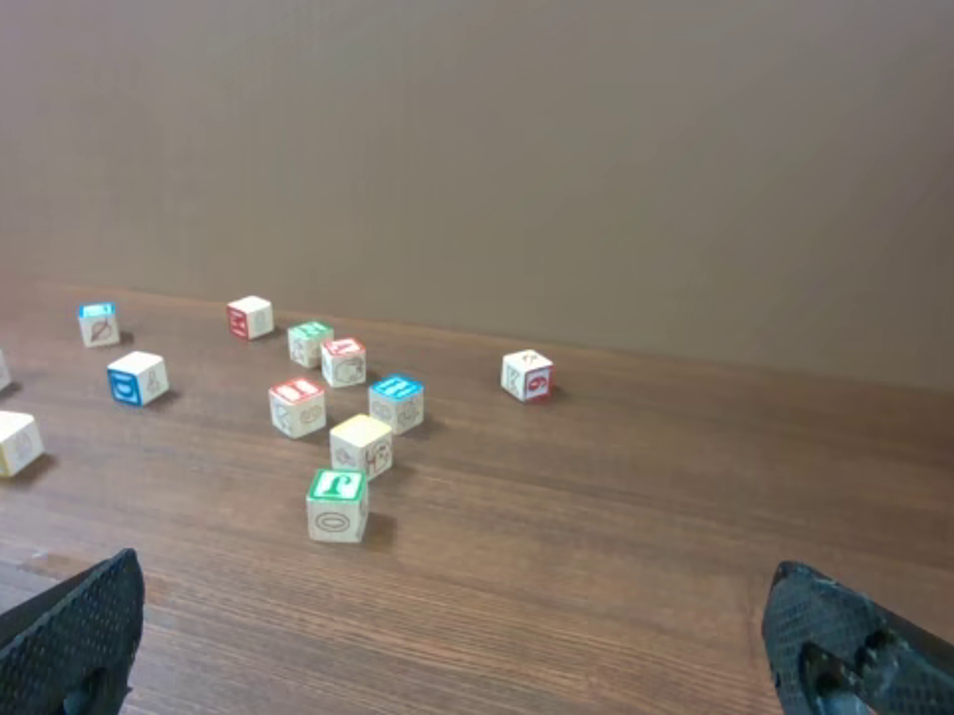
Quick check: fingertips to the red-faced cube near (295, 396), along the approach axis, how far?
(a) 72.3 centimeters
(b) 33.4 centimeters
b
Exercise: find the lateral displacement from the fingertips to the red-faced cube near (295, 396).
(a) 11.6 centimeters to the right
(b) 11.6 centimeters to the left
b
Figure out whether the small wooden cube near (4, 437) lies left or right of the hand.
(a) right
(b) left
b
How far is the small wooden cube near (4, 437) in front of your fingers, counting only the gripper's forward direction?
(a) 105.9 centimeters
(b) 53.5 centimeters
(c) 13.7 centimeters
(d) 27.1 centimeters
d
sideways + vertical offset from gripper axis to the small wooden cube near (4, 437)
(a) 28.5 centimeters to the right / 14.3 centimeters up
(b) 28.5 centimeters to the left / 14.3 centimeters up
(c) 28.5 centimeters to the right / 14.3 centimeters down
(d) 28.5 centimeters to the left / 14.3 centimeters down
d
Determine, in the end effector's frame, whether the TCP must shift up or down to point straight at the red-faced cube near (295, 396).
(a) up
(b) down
b
